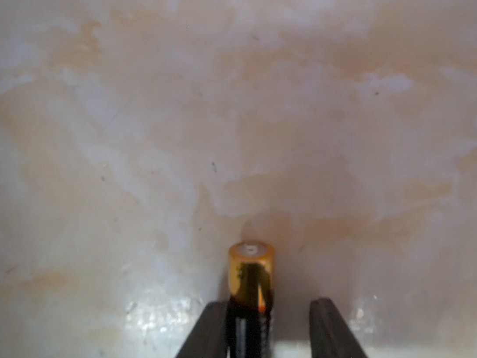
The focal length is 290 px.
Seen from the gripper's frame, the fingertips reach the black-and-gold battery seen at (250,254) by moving 0.5 cm to the left, 2.5 cm up and 0.4 cm forward.
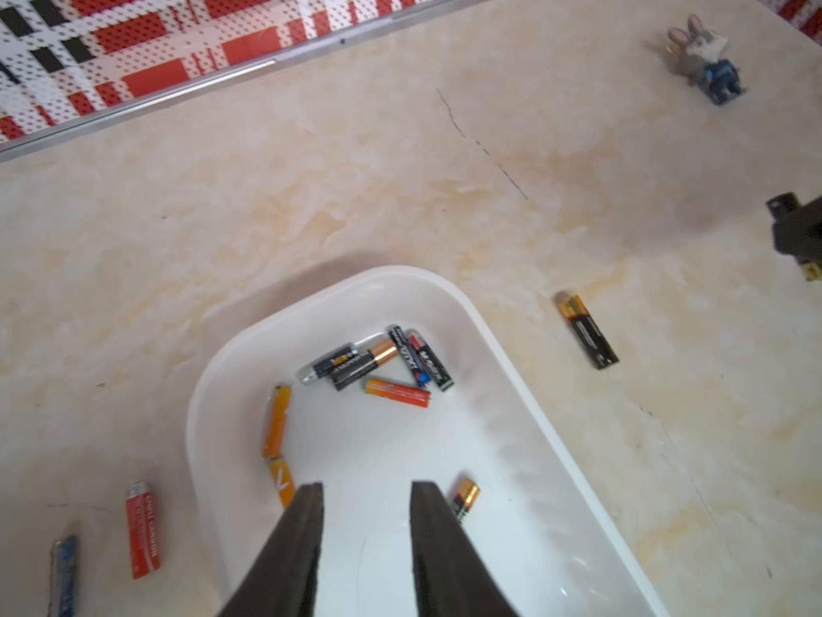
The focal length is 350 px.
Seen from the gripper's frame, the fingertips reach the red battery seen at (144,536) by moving 13.0 cm to the left, 12.1 cm down and 6.3 cm forward.
